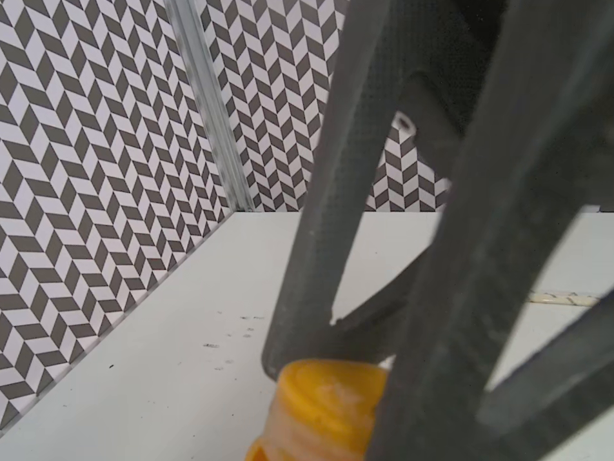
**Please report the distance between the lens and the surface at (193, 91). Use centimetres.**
Approximately 71.0 cm.

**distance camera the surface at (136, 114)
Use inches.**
I'd estimate 23.9 in.

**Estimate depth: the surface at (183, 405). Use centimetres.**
Somewhere near 40.0 cm.

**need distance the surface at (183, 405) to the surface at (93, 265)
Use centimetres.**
It comes to 23.9 cm.

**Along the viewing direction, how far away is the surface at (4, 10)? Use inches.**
18.2 in or so.

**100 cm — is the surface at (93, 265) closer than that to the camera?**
Yes.

